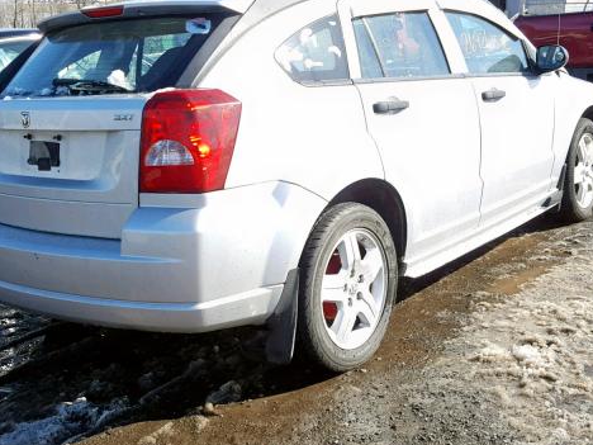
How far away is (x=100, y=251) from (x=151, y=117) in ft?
1.85

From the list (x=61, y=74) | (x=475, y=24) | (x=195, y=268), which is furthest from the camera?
(x=475, y=24)

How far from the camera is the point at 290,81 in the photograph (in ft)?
10.3

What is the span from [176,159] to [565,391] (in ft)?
6.09

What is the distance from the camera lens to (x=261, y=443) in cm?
297

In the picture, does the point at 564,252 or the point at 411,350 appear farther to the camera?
the point at 564,252

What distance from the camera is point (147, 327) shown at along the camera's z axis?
293cm

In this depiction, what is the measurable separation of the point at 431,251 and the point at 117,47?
1858 mm

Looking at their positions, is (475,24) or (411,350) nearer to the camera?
(411,350)

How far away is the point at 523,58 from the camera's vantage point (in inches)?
192

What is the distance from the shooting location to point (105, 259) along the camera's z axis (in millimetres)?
2891

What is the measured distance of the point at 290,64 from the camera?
318 centimetres

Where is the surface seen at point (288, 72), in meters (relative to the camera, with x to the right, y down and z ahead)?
(-0.03, -0.62, 3.15)

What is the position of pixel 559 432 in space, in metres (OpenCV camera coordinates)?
(0.99, 0.79, 2.89)

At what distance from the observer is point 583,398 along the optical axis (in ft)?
10.2

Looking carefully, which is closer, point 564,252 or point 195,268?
point 195,268

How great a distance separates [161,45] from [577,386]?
7.38 ft

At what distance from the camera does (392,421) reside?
3.05m

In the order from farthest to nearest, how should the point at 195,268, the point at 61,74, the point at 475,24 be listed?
the point at 475,24 → the point at 61,74 → the point at 195,268

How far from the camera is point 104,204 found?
2935mm

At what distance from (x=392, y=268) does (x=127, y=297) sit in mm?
1314

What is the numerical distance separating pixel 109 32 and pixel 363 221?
1.42 m

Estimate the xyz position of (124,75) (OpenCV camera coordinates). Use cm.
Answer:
(-71, -60, 309)
